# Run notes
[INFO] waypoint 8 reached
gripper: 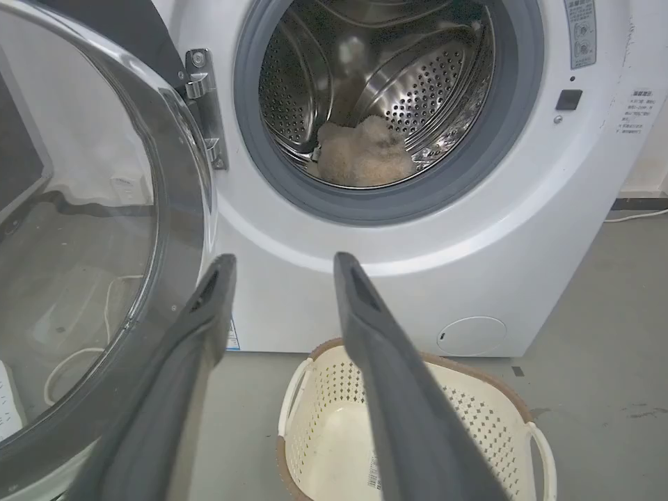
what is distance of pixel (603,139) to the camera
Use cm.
The camera's distance to pixel (603,139) comes out to 41.0 centimetres.
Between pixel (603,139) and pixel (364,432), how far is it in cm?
The 3D distance between pixel (364,432) and pixel (603,139) comes to 51.9 centimetres.
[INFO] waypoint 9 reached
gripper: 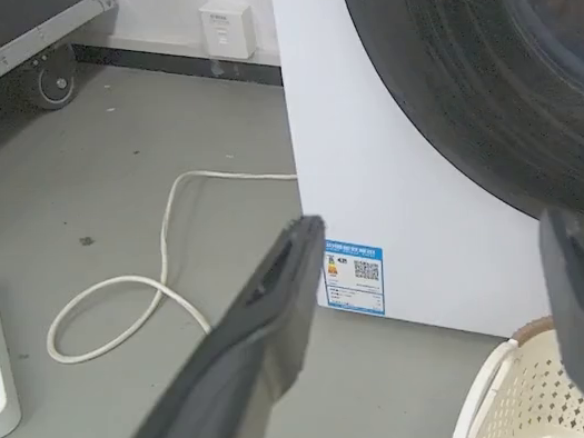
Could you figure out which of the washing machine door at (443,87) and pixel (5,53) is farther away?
Comparing how far the washing machine door at (443,87) and pixel (5,53) are from the camera, the farther is pixel (5,53).
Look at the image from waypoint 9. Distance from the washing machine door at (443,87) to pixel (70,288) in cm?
The segment joining pixel (70,288) and the washing machine door at (443,87) has a length of 60.4 centimetres.
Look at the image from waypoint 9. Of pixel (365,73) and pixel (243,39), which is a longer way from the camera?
In terms of distance to the camera, between pixel (365,73) and pixel (243,39) the larger belongs to pixel (243,39).
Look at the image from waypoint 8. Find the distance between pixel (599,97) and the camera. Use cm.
The distance from the camera to pixel (599,97) is 39.5 centimetres.
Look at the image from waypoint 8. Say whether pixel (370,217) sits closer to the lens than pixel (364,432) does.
yes
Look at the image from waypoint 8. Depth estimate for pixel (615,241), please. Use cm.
Pixel (615,241) is at a depth of 100.3 centimetres.
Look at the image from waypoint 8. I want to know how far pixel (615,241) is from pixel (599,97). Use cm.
distance from pixel (615,241) to pixel (599,97) is roughly 78.6 centimetres
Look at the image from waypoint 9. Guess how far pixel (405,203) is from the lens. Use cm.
Pixel (405,203) lies at roughly 50.3 centimetres from the camera.
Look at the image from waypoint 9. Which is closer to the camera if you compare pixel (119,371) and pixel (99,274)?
Between pixel (119,371) and pixel (99,274), the one that comes first in depth is pixel (119,371).
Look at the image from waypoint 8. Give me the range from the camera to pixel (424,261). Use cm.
The camera's distance to pixel (424,261) comes out to 52.8 centimetres.
